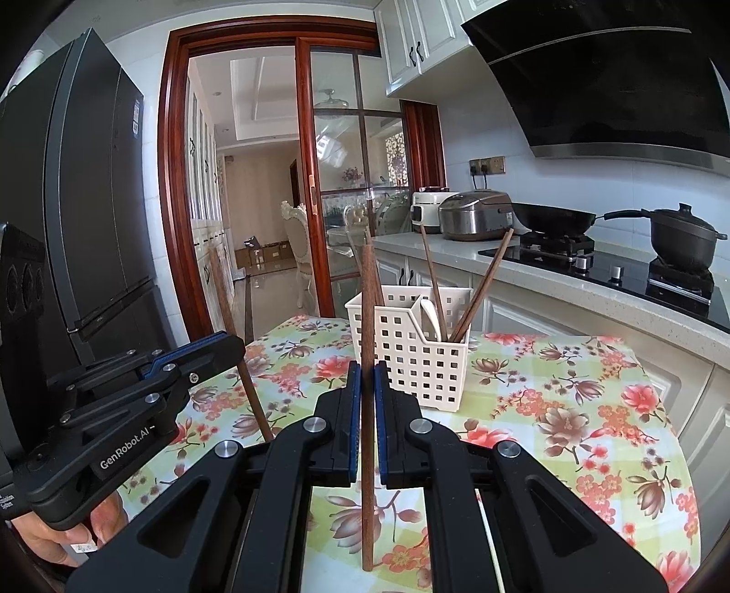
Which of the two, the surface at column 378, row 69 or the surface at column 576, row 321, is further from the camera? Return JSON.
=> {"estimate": "surface at column 378, row 69"}
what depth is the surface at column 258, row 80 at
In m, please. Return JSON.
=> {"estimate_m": 2.36}
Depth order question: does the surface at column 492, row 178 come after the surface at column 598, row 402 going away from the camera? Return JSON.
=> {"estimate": true}
